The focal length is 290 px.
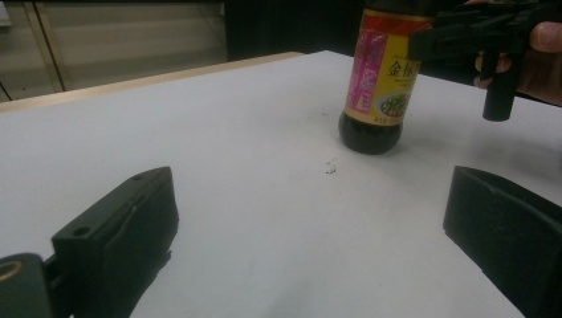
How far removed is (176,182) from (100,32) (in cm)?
138.4

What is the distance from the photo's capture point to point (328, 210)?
22.4cm

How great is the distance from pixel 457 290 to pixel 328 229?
0.09 meters

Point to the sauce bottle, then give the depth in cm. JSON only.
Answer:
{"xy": [381, 73], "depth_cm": 25.8}

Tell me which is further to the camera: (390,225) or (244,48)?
(244,48)

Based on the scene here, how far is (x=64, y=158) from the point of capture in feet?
0.82

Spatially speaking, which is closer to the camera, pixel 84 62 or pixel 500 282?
pixel 500 282

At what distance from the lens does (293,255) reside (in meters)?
0.18

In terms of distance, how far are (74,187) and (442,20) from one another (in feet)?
1.17

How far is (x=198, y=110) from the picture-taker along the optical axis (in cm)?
35.4

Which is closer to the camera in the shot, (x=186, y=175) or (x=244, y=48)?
(x=186, y=175)

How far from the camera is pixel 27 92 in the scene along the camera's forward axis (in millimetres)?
1144

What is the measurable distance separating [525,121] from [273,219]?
0.43 m

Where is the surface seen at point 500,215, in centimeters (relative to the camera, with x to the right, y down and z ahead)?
(5.4, 1.4, 7.0)

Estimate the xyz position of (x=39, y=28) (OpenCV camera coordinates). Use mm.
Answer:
(-935, -506, 1104)

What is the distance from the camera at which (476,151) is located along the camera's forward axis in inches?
12.76

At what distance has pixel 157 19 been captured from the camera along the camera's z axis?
1442 millimetres

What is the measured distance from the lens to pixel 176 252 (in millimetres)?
180
